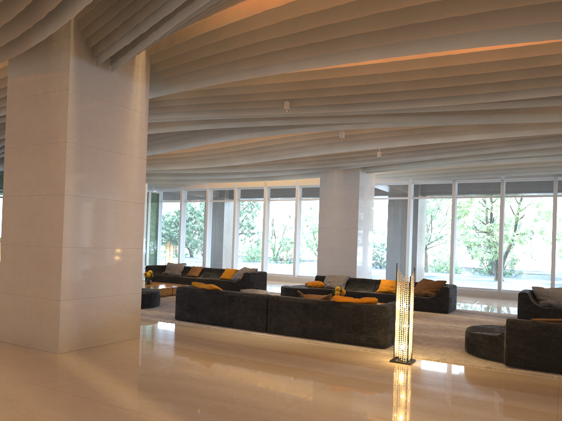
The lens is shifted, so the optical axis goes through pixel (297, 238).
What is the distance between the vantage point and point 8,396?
13.6 feet

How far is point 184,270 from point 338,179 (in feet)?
17.6

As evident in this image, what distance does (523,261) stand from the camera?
1412 cm

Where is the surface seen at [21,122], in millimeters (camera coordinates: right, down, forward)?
(-3503, -1474, 6174)

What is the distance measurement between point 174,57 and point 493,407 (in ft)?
18.8

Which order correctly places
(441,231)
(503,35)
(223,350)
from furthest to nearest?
(441,231)
(223,350)
(503,35)

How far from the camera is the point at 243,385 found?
4.72m

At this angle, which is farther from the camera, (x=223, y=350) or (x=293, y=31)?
(x=223, y=350)

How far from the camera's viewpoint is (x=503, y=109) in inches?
307

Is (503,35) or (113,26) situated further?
(113,26)

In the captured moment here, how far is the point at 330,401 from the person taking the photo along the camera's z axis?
432cm

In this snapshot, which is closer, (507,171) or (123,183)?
(123,183)

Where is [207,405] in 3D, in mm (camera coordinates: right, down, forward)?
(-758, 1409, 4093)

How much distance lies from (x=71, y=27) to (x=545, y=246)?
12958 millimetres

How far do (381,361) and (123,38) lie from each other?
4763 mm

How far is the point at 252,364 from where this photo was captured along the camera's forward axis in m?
5.54

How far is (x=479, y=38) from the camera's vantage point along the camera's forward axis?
5065 millimetres

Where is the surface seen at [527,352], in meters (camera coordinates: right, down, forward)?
(2.65, 1.31, 5.62)

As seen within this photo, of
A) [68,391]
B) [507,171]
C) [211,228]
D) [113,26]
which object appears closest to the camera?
[68,391]

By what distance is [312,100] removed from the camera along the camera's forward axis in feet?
25.2

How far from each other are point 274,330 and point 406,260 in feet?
30.0

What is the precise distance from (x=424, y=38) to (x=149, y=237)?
668 inches

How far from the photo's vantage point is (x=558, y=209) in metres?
13.7
